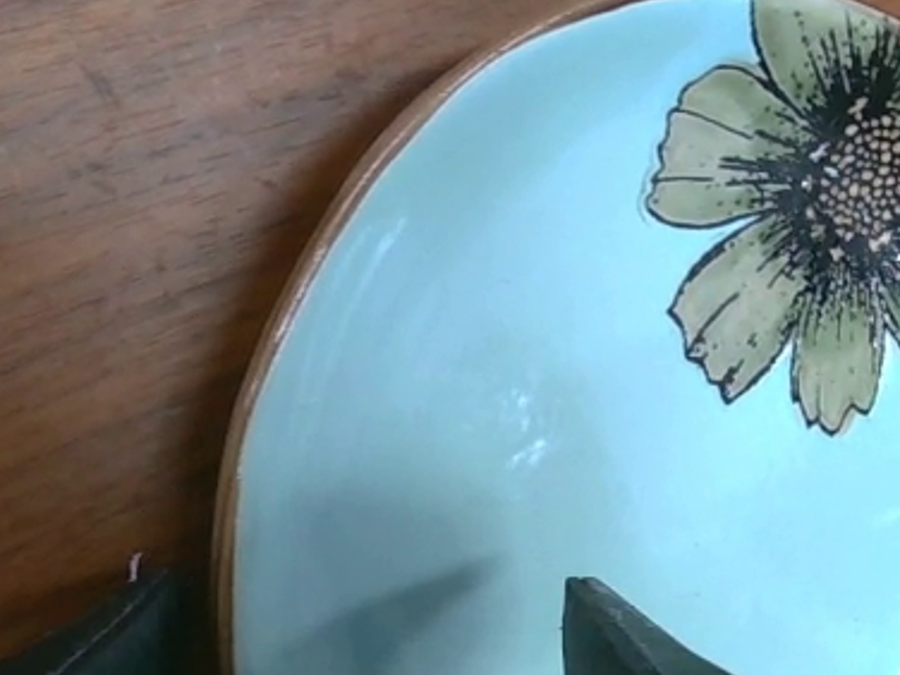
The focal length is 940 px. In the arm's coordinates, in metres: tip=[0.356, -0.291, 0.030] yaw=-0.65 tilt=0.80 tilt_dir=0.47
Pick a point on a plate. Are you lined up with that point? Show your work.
Plate: pixel (666, 312)
Going straight down, the gripper lands at: (369, 592)
Error right in the image ~ 0.062 m
Error up in the image ~ 0.044 m
Image right, in the arm's axes = (cos(yaw), sin(yaw)) = (cos(-0.65), sin(-0.65)) = (0.796, -0.605)
Image up, in the arm's axes = (-sin(yaw), cos(yaw)) = (0.605, 0.796)
Move = error right * image right + error up * image up = 0.062 * (0.796, -0.605) + 0.044 * (0.605, 0.796) = (0.076, -0.002) m
New position = tip + move = (0.356, -0.291) + (0.076, -0.002) = (0.432, -0.293) m
Length of the move = sqrt(0.076**2 + (-0.002)**2) = 0.076 m
Lined up (within 0.02 m)? 0.076 >= 0.02, so no
